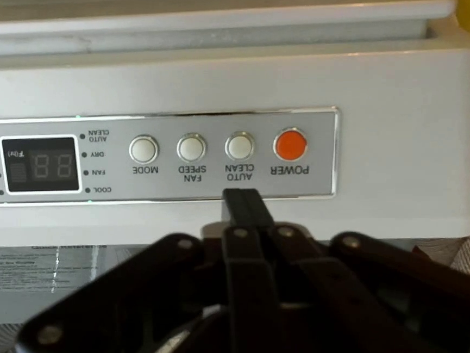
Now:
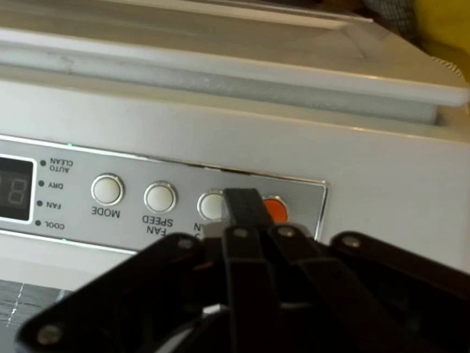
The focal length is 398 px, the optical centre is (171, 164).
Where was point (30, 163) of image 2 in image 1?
[71, 139]
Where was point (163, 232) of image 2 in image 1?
[198, 178]
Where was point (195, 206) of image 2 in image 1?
[224, 150]
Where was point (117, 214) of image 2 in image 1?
[155, 169]
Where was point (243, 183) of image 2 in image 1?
[262, 122]
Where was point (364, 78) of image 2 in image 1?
[355, 7]
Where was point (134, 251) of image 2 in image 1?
[175, 199]
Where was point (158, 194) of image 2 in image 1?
[189, 145]
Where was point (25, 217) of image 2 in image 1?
[76, 187]
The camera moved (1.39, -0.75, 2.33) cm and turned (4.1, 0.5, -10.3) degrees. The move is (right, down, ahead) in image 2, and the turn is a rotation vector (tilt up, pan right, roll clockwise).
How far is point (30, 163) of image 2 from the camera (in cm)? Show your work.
Match in image 1: (71, 139)
Lens distortion: small
Without the rotation = (71, 139) rotated by (-4.1, -0.5, 10.3) degrees = (71, 150)
Disparity in x = 71 - 30 = 41 px
Pixels from centre = 71 - 171 = -100 px
Depth = (focal length * move right - pixels from centre * move ahead) / disparity = (398 * 1.39 - (-100) * 2.33) / 41 = (553.22 - (-233)) / 41 = 786.22 / 41 = 19.2 cm
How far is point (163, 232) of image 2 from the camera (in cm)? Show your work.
Match in image 1: (198, 178)
Lens distortion: small
Without the rotation = (198, 178) rotated by (-4.1, -0.5, 10.3) degrees = (189, 211)
Disparity in x = 189 - 163 = 26 px
Pixels from centre = 189 - 171 = 18 px
Depth = (focal length * move right - pixels from centre * move ahead) / disparity = (398 * 1.39 - 18 * 2.33) / 26 = (553.22 - 41.94) / 26 = 511.28 / 26 = 19.7 cm
